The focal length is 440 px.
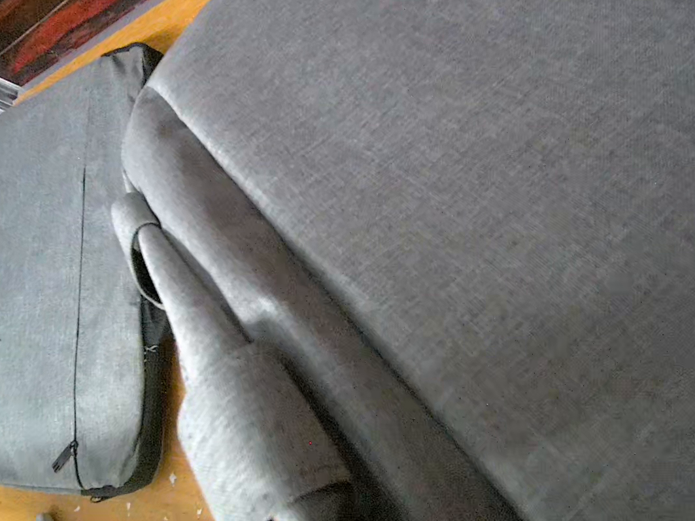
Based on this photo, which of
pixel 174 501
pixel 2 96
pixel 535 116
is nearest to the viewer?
pixel 535 116

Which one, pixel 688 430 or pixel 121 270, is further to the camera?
pixel 121 270

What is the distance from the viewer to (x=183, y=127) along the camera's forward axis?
158 millimetres

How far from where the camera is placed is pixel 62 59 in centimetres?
66.0

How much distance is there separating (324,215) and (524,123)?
52 mm

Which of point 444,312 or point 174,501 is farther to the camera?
point 174,501

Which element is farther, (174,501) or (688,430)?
(174,501)

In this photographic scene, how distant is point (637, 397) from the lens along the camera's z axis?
8.6cm

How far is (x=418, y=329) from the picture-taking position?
0.101m

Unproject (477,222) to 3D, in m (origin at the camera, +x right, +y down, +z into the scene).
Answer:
(0.029, -0.008, 0.104)

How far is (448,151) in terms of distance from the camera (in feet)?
0.372

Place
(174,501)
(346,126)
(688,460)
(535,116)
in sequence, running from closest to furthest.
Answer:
(688,460)
(535,116)
(346,126)
(174,501)

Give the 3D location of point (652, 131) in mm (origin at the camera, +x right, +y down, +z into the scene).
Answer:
(64, -25, 99)

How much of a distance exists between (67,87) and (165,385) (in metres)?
0.312

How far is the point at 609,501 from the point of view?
0.085 m

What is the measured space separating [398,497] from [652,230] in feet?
0.234

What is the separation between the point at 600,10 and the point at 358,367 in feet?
0.322

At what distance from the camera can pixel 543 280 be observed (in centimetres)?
9.6

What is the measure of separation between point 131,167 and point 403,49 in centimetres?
10.1

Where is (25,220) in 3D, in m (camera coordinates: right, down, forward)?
(-0.337, -0.038, 0.437)

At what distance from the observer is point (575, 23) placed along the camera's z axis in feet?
0.376

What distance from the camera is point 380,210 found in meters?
0.113

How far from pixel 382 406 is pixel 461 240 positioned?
1.55 inches
